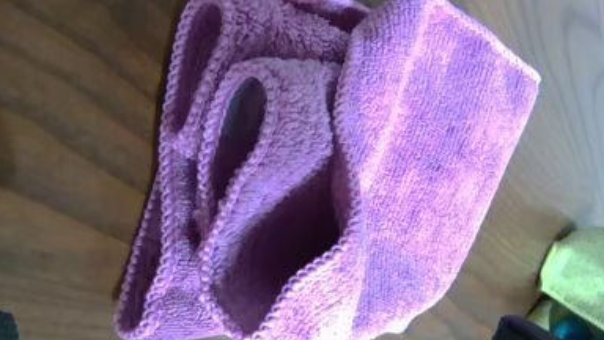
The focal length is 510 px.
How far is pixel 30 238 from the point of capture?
12.3cm

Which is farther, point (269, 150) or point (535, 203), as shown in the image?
point (535, 203)

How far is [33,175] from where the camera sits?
11.9 cm

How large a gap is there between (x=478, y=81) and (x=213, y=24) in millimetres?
107

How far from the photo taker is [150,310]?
137mm

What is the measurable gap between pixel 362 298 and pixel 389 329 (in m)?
0.022

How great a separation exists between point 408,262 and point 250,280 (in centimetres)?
6.9

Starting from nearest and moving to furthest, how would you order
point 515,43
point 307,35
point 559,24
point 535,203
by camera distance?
1. point 307,35
2. point 515,43
3. point 559,24
4. point 535,203

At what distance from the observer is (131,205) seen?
5.66 inches

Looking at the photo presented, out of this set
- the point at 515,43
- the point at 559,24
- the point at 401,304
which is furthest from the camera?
the point at 559,24

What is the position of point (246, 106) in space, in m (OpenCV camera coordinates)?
(-0.014, -0.016, 0.129)

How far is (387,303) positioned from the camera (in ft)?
0.564

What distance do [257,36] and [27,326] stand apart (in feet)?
0.319

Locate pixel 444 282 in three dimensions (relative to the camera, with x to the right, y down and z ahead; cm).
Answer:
(5.3, 4.3, 20.1)

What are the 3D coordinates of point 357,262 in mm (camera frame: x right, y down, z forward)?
(14, 24, 139)

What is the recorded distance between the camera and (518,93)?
0.209 metres

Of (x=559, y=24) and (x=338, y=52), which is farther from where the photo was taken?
(x=559, y=24)

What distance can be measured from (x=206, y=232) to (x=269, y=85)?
43 mm

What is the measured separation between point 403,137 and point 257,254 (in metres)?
0.069

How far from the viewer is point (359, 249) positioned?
0.452 ft

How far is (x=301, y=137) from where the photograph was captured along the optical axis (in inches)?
5.17

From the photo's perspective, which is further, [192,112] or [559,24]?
[559,24]

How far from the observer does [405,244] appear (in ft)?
0.602
